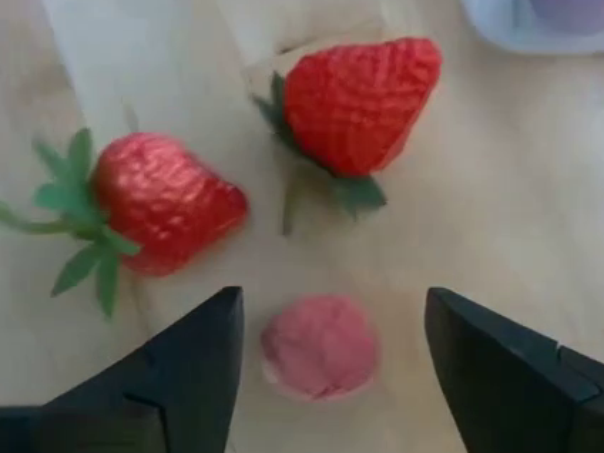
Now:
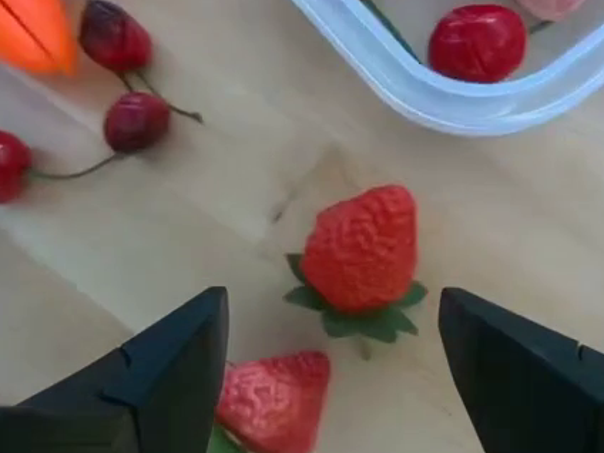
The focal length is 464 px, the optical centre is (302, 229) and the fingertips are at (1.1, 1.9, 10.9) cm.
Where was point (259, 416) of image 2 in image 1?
[145, 176]
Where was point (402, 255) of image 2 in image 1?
[402, 120]
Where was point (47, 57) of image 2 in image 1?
out of view
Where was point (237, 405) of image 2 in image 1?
[129, 156]
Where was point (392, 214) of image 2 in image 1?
[416, 63]
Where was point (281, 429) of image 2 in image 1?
[160, 203]
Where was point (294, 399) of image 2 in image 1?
[192, 191]
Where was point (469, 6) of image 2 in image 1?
out of view
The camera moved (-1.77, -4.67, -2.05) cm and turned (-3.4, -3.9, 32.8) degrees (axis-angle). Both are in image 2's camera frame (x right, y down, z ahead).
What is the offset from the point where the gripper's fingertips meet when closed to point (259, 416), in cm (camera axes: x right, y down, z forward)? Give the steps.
In image 1: (145, 176)
Lens distortion: small
Without the rotation = (145, 176) rotated by (3.4, 3.9, -32.8) degrees = (166, 234)
Shift in y = 234 - 416 = -182 px
Pixels from centre = 234 - 229 = 5 px
Depth = (focal length * move down - pixels from centre * move ahead) / shift = (464 * (-4.67) - 5 * (-2.05)) / (-182) = (-2166.88 - (-10.25)) / (-182) = -2156.63 / (-182) = 11.8 cm
Right of the camera = (x - centre x) * depth / focal length = (259 - 302) * 11.8 / 464 = -1.1 cm
Down from the camera = (y - centre y) * depth / focal length = (416 - 229) * 11.8 / 464 = 4.8 cm
From the fingertips = (right, down, depth) - fingertips = (-1.1, 4.8, 11.8) - (1.1, 1.9, 10.9) = (-2.2, 2.9, 0.9) cm
Between the fingers? no
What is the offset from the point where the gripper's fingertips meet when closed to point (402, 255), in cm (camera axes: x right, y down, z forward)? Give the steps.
In image 1: (402, 120)
Lens distortion: small
Without the rotation = (402, 120) rotated by (3.4, 3.9, -32.8) degrees = (350, 43)
Shift in y = 43 - 255 = -212 px
Pixels from centre = 43 - 229 = -186 px
Depth = (focal length * move down - pixels from centre * move ahead) / shift = (464 * (-4.67) - (-186) * (-2.05)) / (-212) = (-2166.88 - 381.3) / (-212) = -2548.18 / (-212) = 12.0 cm
Right of the camera = (x - centre x) * depth / focal length = (402 - 302) * 12.0 / 464 = 2.6 cm
Down from the camera = (y - centre y) * depth / focal length = (255 - 229) * 12.0 / 464 = 0.7 cm
From the fingertips = (right, down, depth) - fingertips = (2.6, 0.7, 12.0) - (1.1, 1.9, 10.9) = (1.5, -1.2, 1.1) cm
Between the fingers? maybe
